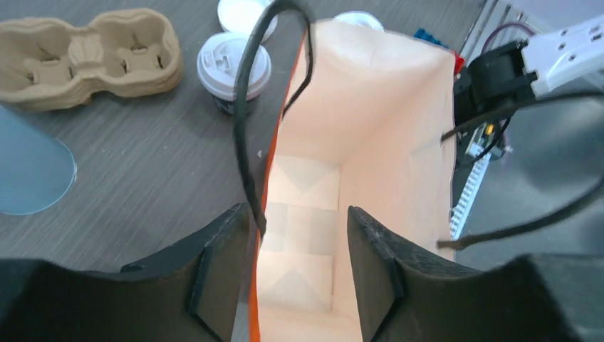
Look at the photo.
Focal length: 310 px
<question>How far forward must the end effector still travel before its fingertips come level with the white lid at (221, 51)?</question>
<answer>27.0cm</answer>
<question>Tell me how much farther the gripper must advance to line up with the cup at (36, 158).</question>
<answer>13.9cm</answer>
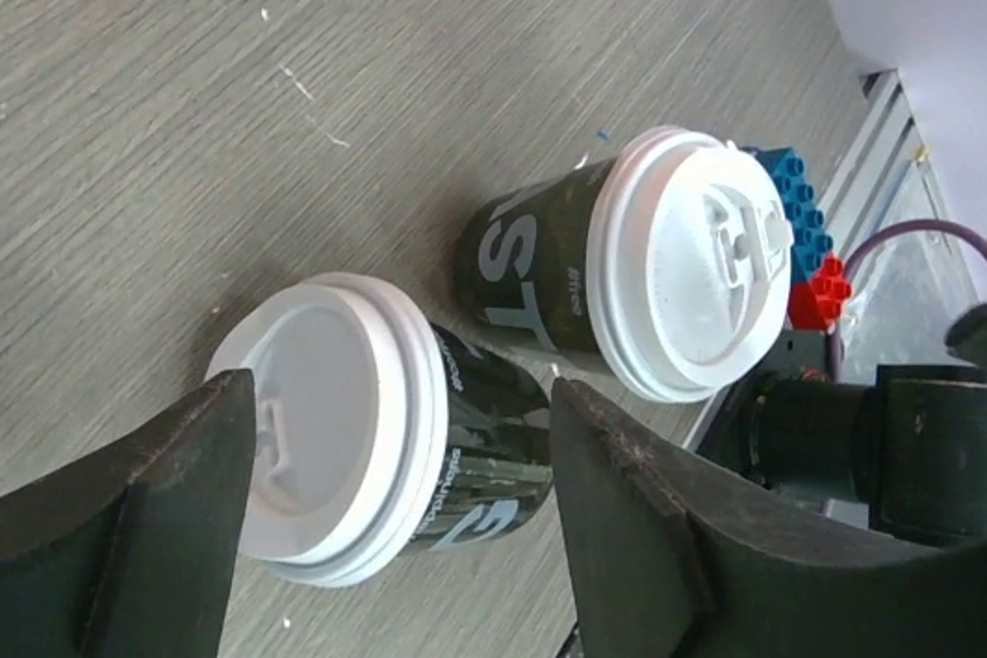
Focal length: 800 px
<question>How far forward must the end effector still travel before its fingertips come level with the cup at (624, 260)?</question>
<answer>8.1cm</answer>
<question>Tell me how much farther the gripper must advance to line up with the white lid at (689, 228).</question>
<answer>9.6cm</answer>
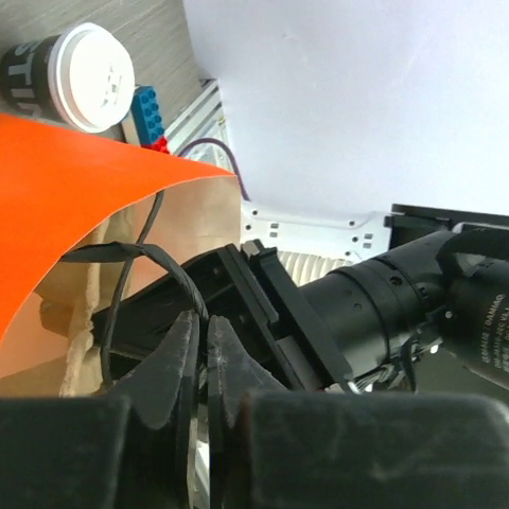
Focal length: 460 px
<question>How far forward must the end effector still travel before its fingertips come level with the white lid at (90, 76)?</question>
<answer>28.7cm</answer>
